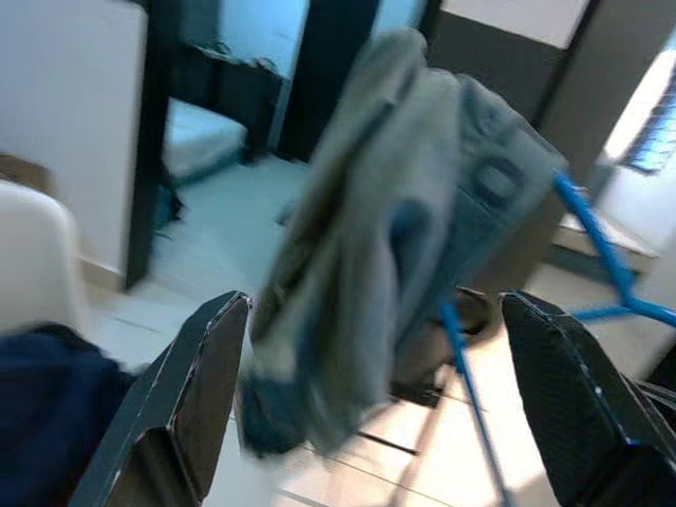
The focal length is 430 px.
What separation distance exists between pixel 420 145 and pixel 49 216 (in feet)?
1.895

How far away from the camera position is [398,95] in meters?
0.172

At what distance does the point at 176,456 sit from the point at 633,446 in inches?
2.81

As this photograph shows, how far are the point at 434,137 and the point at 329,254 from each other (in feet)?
0.217

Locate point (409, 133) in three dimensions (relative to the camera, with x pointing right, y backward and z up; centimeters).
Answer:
(2.6, -16.4, 4.5)

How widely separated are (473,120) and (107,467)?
0.539 feet

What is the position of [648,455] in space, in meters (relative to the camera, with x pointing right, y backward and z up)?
(0.047, -0.064, -0.031)

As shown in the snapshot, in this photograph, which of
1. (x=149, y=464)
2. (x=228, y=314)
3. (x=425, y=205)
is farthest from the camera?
(x=425, y=205)

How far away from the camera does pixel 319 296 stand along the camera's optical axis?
0.200 meters

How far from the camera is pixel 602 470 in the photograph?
7.0 cm

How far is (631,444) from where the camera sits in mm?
65

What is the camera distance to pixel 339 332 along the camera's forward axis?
195mm

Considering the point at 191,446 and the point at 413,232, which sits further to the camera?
the point at 413,232

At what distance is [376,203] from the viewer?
6.44 inches

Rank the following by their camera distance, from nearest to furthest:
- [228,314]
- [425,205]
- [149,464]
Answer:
1. [149,464]
2. [228,314]
3. [425,205]

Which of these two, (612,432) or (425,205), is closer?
(612,432)

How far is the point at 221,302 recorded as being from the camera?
0.321ft

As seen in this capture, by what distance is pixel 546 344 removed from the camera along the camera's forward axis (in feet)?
0.286

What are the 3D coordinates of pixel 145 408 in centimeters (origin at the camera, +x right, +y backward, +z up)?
(-3.2, -6.9, -2.6)

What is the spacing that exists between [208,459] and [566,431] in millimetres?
67

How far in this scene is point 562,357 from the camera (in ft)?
0.268

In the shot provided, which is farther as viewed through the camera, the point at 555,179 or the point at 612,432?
the point at 555,179
